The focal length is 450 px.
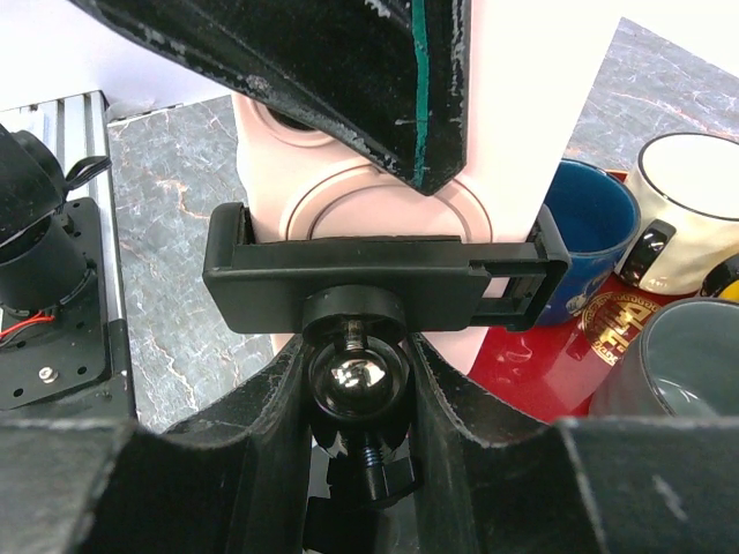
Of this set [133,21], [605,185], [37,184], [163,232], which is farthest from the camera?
[163,232]

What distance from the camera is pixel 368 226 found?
11.8 cm

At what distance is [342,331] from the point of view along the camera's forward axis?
0.370ft

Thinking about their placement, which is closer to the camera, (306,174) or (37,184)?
(306,174)

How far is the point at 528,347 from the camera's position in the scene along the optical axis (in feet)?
1.030

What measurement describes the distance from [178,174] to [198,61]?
41.5 centimetres

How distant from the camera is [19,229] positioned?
0.274 meters

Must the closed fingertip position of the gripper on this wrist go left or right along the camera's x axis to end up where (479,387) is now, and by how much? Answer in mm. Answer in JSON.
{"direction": "right", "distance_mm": 25}

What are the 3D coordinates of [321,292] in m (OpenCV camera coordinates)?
(-0.011, 0.004, 0.112)

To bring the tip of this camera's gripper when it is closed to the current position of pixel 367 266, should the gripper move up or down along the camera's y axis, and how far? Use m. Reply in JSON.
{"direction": "up", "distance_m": 0.024}

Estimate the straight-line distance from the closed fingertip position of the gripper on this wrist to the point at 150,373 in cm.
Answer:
22.8

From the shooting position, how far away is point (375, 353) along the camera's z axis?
109mm

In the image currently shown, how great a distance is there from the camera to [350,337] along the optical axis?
0.110m

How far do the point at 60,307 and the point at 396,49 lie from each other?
1.157ft

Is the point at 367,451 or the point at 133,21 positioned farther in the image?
the point at 367,451

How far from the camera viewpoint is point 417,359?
0.116 m

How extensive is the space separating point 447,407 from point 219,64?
0.072m

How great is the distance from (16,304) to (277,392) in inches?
12.77

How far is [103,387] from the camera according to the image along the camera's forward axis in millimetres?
306

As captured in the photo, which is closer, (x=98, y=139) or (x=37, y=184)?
(x=37, y=184)

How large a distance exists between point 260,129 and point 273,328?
0.186 feet

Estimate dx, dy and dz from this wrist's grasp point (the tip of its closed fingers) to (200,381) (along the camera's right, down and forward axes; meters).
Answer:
(-0.113, 0.050, 0.161)

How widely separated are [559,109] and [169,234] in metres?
0.370

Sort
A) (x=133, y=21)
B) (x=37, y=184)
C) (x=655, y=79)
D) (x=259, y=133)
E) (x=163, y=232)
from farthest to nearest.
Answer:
(x=655, y=79)
(x=163, y=232)
(x=37, y=184)
(x=259, y=133)
(x=133, y=21)

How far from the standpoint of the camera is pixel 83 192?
1.413ft

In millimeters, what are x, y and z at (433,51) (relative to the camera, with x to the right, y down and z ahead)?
(12, -40, 80)

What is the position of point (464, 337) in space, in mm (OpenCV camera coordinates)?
(33, 20, 153)
